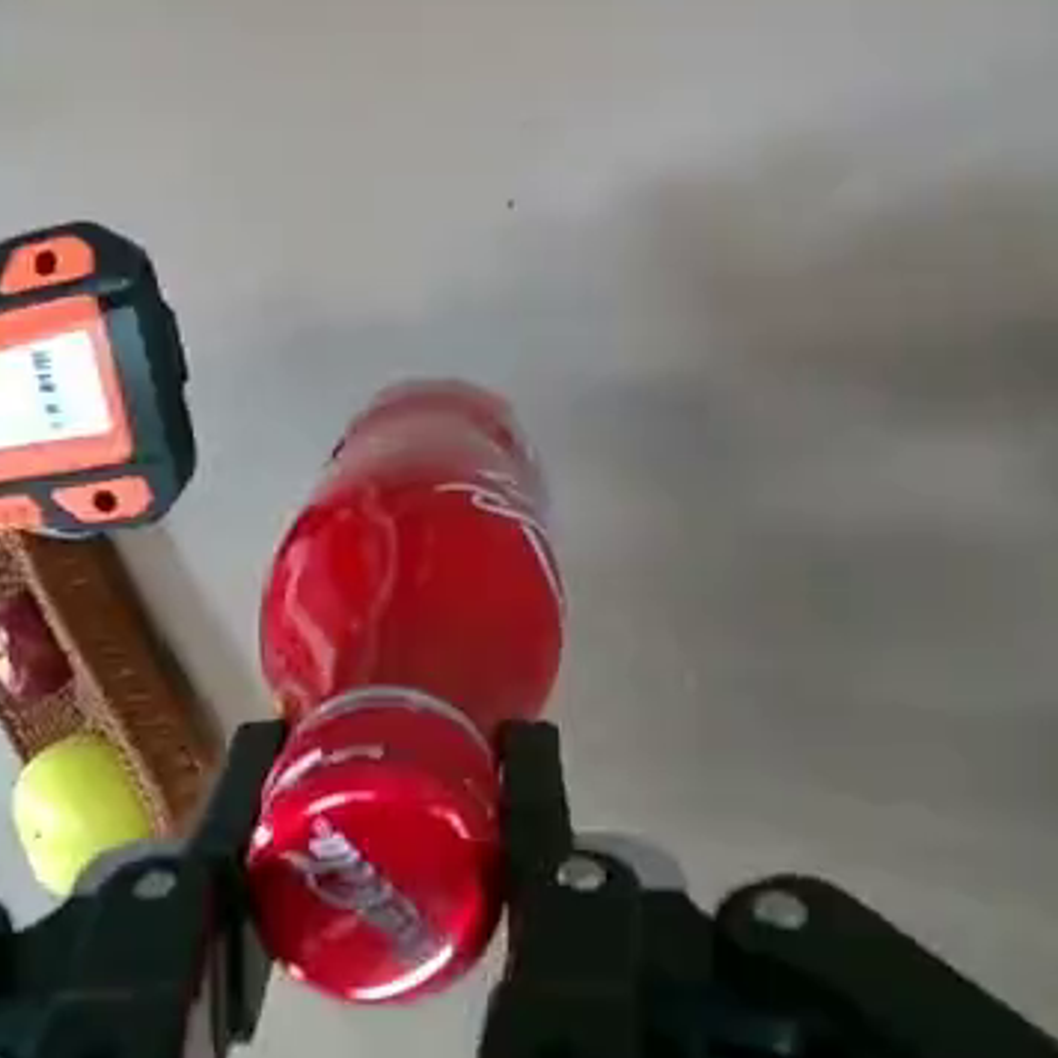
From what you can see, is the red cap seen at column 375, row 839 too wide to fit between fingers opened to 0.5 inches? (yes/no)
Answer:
Yes.
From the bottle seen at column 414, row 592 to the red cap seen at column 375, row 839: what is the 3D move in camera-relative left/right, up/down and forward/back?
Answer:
Left by 0.1 inches; down by 0.6 inches; back by 2.0 inches.
